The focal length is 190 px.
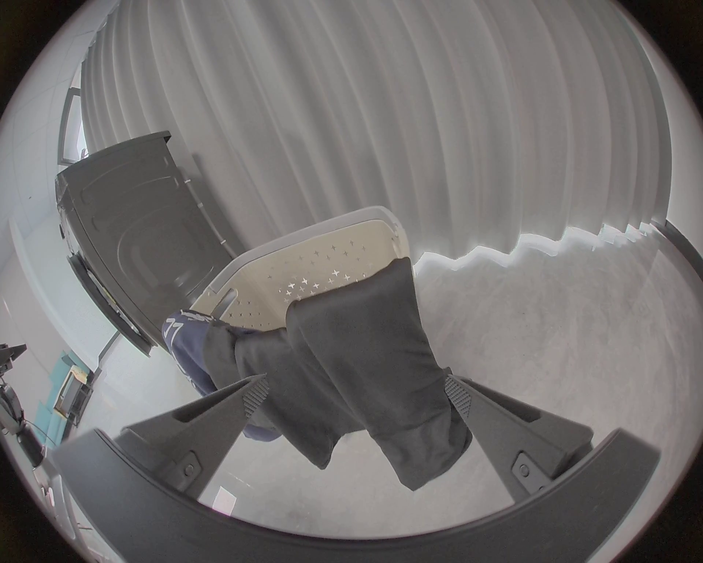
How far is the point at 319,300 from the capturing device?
16.0 centimetres

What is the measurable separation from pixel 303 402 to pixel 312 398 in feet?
0.05

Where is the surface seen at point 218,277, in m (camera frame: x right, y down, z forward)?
(-0.291, -0.008, 0.365)

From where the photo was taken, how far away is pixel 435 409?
0.781 feet

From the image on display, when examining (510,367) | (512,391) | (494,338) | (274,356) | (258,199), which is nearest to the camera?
(274,356)

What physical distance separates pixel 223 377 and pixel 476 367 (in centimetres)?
48.2

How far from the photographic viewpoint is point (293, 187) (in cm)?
65.0

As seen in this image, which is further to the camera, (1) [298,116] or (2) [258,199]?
(2) [258,199]

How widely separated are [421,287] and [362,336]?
1.770 feet

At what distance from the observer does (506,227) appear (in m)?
0.53

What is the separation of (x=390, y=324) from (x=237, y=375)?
0.19m

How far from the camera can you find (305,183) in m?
0.65

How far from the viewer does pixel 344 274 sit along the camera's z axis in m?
0.43

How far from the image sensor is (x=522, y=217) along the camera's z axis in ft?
1.64

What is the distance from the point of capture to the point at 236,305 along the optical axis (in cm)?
38.7

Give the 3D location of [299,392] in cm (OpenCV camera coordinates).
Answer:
(-6.1, 12.9, 19.9)

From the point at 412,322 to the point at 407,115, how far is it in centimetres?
59.6

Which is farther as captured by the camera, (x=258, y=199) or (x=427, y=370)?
(x=258, y=199)

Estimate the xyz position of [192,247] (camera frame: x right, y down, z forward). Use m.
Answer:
(-0.503, -0.105, 0.487)

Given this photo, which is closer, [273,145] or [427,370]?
[427,370]

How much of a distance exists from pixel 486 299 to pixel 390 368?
1.597ft

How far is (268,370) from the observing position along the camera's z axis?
19.1cm

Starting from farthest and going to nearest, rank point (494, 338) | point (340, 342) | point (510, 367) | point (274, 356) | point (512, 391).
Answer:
point (494, 338) → point (510, 367) → point (512, 391) → point (274, 356) → point (340, 342)
